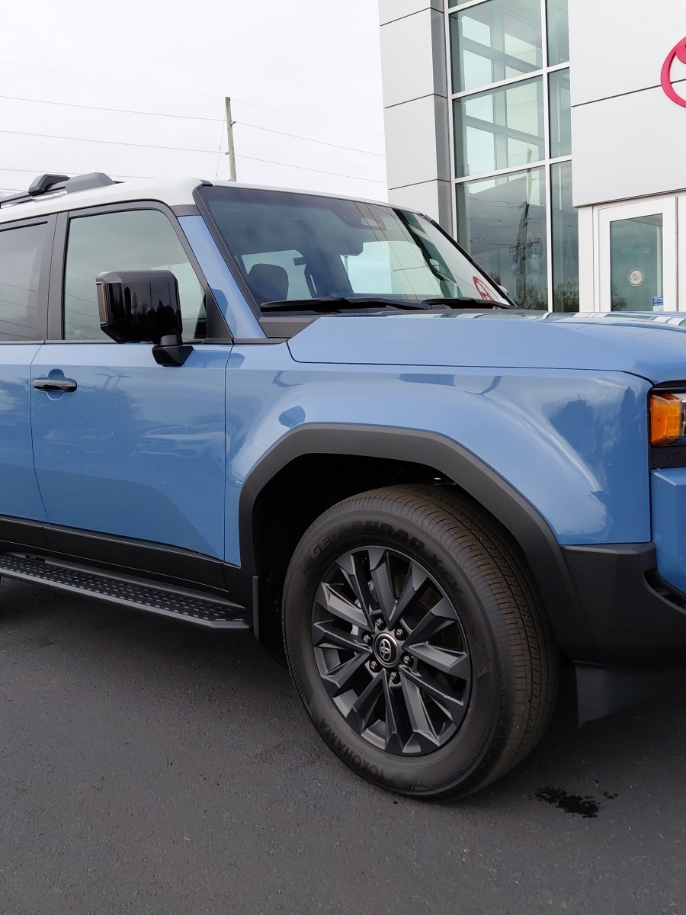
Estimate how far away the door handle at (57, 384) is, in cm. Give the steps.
Edge pixels: (33, 385), (76, 385)
Real span ≈ 15.8 cm
Span in the image = 76 - 33 = 43 px
Focal length ≈ 880 px
Distance = focal length · real span / span in the image = 880 · 15.8 / 43 = 323.3 cm
